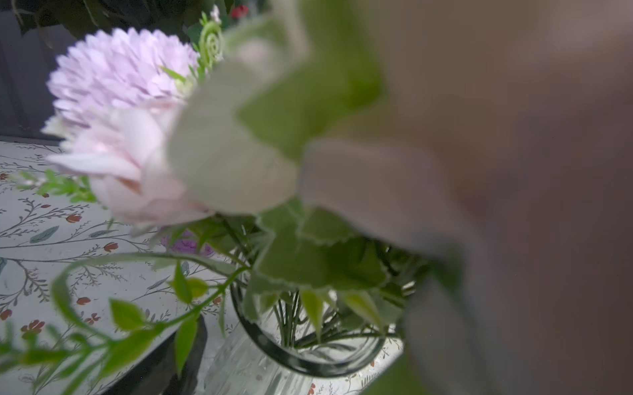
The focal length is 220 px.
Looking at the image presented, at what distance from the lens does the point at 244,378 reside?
0.259m

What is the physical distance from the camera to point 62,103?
7.4 cm

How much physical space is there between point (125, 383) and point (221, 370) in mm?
245

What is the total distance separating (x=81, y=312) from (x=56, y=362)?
46 millimetres

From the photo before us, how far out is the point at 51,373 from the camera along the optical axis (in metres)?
0.211

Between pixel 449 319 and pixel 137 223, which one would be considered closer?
pixel 449 319

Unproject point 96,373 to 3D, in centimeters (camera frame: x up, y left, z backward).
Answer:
(-16.3, 21.8, -22.1)

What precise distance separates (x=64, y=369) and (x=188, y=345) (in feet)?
0.849

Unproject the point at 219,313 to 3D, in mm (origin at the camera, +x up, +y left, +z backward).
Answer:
(-143, 129, -295)

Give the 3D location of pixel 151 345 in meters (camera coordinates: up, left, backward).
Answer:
(-0.155, 0.184, -0.249)

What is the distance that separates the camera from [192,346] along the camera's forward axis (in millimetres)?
86

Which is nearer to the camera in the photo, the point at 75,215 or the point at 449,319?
the point at 449,319

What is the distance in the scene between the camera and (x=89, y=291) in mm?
268

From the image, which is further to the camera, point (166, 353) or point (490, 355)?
point (166, 353)

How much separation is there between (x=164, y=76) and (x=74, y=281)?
1.089 ft

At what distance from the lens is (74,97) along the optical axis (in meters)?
0.074

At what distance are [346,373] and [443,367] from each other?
0.256ft

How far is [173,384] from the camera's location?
0.080 metres

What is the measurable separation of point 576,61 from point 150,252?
41.4cm

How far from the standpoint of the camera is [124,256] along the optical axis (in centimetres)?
31.0

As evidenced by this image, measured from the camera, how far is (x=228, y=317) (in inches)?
11.83

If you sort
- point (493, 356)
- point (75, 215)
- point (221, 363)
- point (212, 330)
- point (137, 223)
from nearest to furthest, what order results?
point (493, 356) < point (137, 223) < point (221, 363) < point (212, 330) < point (75, 215)

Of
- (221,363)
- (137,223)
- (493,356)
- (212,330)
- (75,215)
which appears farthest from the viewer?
(75,215)
